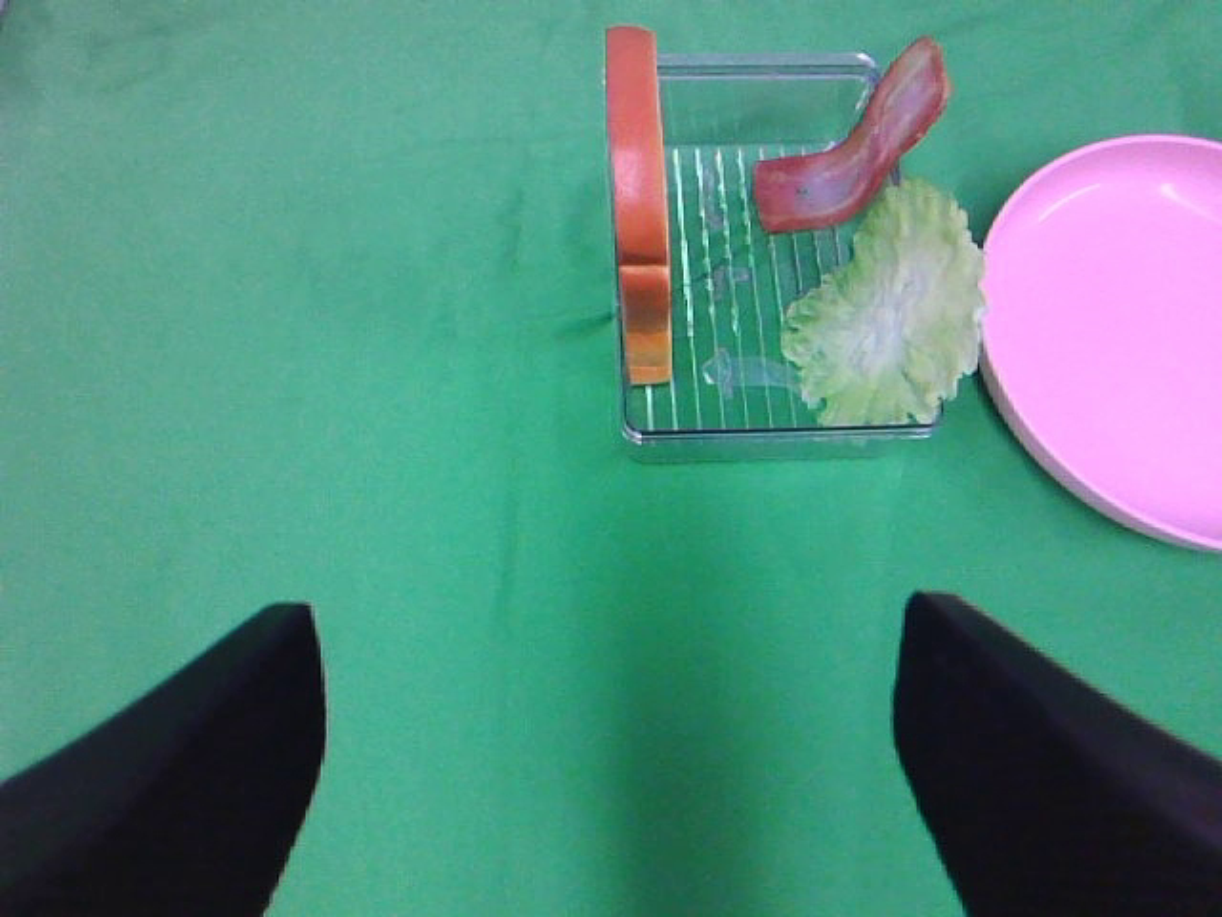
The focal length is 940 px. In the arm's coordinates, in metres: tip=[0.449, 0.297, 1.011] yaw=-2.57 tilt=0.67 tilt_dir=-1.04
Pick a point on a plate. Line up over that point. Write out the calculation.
Plate: at (1100, 362)
Going straight down, the gripper lands at: (564, 702)
Gap right in the image ≈ 0.247 m
Gap up in the image ≈ 0.157 m
Image right, in the arm's axes = (cos(yaw), sin(yaw)) = (cos(-2.57), sin(-2.57)) = (-0.841, -0.541)
Image up, in the arm's axes = (-sin(yaw), cos(yaw)) = (0.541, -0.841)
Move = gap right · image right + gap up · image up = 0.247 · (-0.841, -0.541) + 0.157 · (0.541, -0.841) = (-0.123, -0.266) m
New position = tip + move = (0.449, 0.297) + (-0.123, -0.266) = (0.326, 0.031) m
Length of the move = √((-0.123)² + (-0.266)²) = 0.293 m
Lined up already (within 0.02 m)? 0.293 ≥ 0.02, so no
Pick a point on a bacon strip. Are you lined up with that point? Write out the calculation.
Bacon strip: at (804, 191)
Going straight down, the gripper lands at: (564, 702)
Gap right in the image ≈ 0.116 m
Gap up in the image ≈ 0.250 m
Image right, in the arm's axes = (cos(yaw), sin(yaw)) = (cos(-2.57), sin(-2.57)) = (-0.841, -0.541)
Image up, in the arm's axes = (-sin(yaw), cos(yaw)) = (0.541, -0.841)
Move = gap right · image right + gap up · image up = 0.116 · (-0.841, -0.541) + 0.250 · (0.541, -0.841) = (0.038, -0.273) m
New position = tip + move = (0.449, 0.297) + (0.038, -0.273) = (0.487, 0.024) m
Length of the move = √(0.038² + (-0.273)²) = 0.276 m
Lined up (within 0.02 m)? 0.276 ≥ 0.02, so no
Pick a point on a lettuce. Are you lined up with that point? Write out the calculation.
Lettuce: at (881, 342)
Going straight down, the gripper lands at: (564, 702)
Gap right in the image ≈ 0.138 m
Gap up in the image ≈ 0.156 m
Image right, in the arm's axes = (cos(yaw), sin(yaw)) = (cos(-2.57), sin(-2.57)) = (-0.841, -0.541)
Image up, in the arm's axes = (-sin(yaw), cos(yaw)) = (0.541, -0.841)
Move = gap right · image right + gap up · image up = 0.138 · (-0.841, -0.541) + 0.156 · (0.541, -0.841) = (-0.032, -0.206) m
New position = tip + move = (0.449, 0.297) + (-0.032, -0.206) = (0.417, 0.091) m
Length of the move = √((-0.032)² + (-0.206)²) = 0.208 m
Lined up (within 0.02 m)? 0.208 ≥ 0.02, so no
